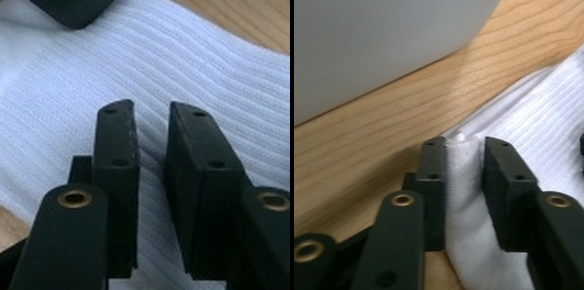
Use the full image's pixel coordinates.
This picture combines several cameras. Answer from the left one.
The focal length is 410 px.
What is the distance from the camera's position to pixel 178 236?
0.09m

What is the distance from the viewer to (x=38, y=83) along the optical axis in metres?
0.11

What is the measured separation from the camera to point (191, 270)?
0.08 m

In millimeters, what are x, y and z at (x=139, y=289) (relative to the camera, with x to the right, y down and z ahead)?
(-1, 31, 89)

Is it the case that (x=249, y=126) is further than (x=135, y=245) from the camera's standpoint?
Yes

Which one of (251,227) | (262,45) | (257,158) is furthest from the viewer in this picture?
(262,45)

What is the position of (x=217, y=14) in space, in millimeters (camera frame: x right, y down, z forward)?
(26, -47, 145)

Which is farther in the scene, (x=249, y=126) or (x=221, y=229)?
(x=249, y=126)

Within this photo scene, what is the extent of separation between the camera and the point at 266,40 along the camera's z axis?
5.55 inches

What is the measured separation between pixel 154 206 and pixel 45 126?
0.113 ft

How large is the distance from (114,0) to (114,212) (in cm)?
8.1

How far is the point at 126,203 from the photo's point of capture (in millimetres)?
75

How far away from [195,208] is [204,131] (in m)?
0.02

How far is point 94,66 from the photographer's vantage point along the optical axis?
118 millimetres

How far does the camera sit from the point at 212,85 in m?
0.12

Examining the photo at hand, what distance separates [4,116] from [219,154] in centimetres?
5.7

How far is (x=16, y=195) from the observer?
0.321ft
